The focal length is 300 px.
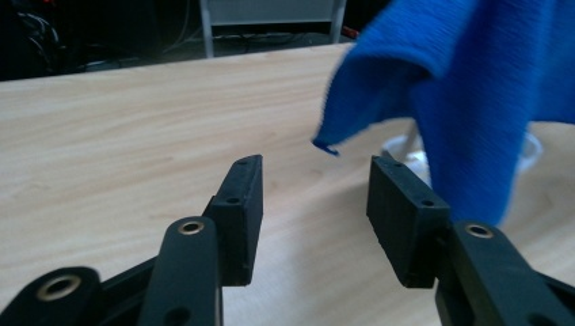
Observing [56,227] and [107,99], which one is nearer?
[56,227]

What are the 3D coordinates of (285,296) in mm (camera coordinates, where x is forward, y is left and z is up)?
(182, 2, -82)

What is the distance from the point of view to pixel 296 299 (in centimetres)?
18.1

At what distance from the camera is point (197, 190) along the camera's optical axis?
235 millimetres

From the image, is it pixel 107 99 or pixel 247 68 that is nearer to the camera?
pixel 107 99

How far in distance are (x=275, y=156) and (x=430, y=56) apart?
171 mm

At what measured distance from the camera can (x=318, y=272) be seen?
0.639 ft

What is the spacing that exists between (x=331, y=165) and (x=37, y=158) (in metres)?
0.252

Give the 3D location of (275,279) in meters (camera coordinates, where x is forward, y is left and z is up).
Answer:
(0.189, 0.008, -0.074)

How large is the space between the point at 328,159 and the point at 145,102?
0.670 ft

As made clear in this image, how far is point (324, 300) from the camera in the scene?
18.2 cm

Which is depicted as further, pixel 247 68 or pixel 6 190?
pixel 247 68

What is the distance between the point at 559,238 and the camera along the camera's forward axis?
0.229 meters

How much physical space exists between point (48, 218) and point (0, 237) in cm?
2.6

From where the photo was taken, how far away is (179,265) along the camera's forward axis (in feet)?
0.185

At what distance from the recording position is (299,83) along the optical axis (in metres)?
0.368

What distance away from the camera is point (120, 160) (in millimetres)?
251

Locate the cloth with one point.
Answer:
(468, 87)
